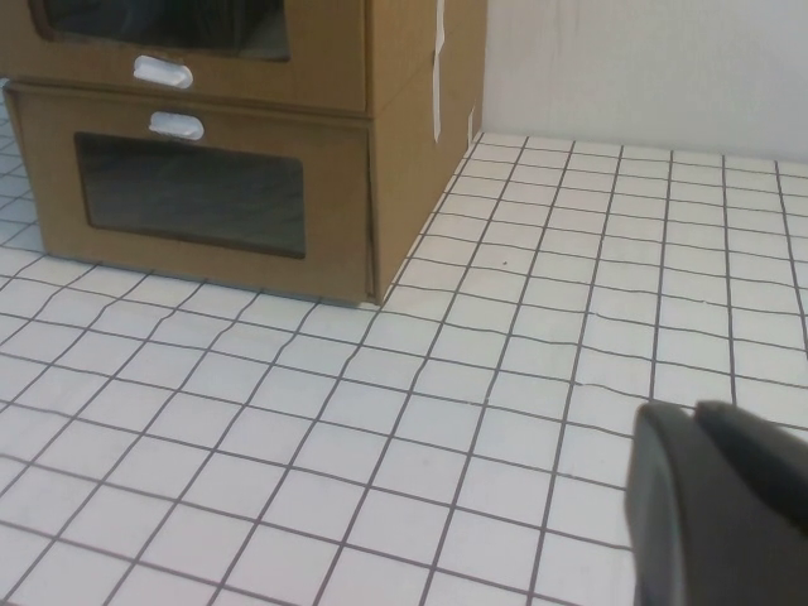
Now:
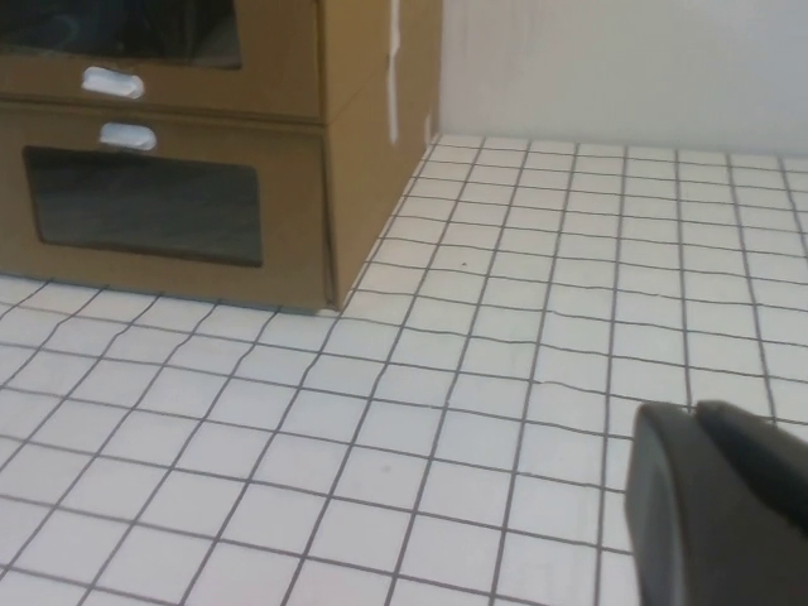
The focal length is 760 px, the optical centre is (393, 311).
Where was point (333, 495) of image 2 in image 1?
[372, 485]
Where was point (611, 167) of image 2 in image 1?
[657, 171]
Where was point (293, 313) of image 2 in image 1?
[334, 305]
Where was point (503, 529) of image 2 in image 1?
[542, 529]
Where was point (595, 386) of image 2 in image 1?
[638, 391]
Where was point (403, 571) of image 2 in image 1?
[441, 564]
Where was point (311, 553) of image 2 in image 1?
[349, 541]
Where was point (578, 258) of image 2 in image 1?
[622, 261]
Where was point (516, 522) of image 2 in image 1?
[556, 522]
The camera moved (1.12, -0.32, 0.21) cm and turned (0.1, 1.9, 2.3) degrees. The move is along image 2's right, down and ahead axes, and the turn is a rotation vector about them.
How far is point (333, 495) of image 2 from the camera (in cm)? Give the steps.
In image 1: (372, 485)
Lens distortion: small
With the camera's turn undone = (372, 485) rotated by (-0.1, -1.9, -2.3) degrees = (354, 488)
Shift in x = 354 − 333 = 21 px
Pixels from centre = 354 − 393 = -39 px
Depth = (focal length × move right − pixels from centre × move ahead) ÷ shift = (760 × 1.12 − (-39) × 0.21) ÷ 21 = (851.2 − (-8.19)) ÷ 21 = 859.39 ÷ 21 = 40.9 cm
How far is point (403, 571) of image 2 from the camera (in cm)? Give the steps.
In image 1: (441, 564)
Lens distortion: small
With the camera's turn undone = (441, 564) rotated by (-0.1, -1.9, -2.3) degrees = (426, 563)
Shift in x = 426 − 403 = 23 px
Pixels from centre = 426 − 393 = 33 px
Depth = (focal length × move right − pixels from centre × move ahead) ÷ shift = (760 × 1.12 − 33 × 0.21) ÷ 23 = (851.2 − 6.93) ÷ 23 = 844.27 ÷ 23 = 36.7 cm
